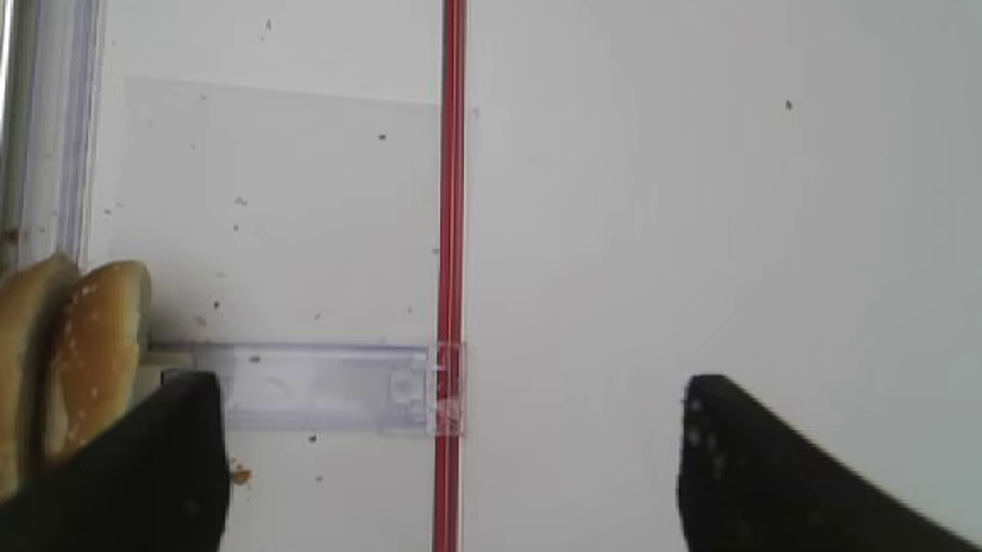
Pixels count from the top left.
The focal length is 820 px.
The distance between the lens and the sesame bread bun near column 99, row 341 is 0.271 m.
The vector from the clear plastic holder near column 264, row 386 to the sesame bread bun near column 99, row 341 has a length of 0.093 m.
